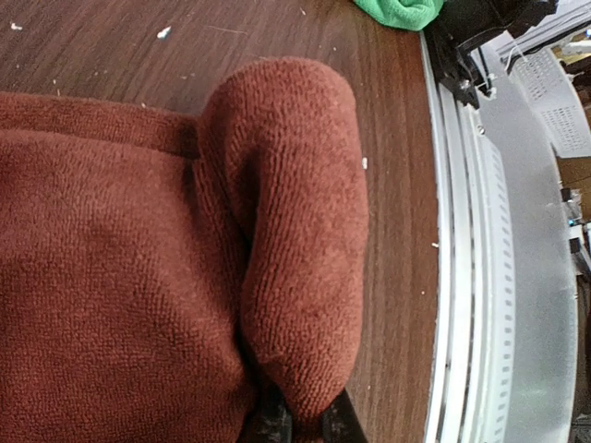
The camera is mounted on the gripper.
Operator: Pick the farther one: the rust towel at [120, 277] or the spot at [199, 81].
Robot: the spot at [199, 81]
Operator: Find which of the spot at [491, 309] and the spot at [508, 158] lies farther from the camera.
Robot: the spot at [508, 158]
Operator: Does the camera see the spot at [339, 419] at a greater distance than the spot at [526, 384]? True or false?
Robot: false
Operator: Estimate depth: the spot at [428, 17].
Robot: 209 mm
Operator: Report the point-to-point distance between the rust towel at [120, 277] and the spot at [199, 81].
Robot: 87 mm
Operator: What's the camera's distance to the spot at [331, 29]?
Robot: 172 mm
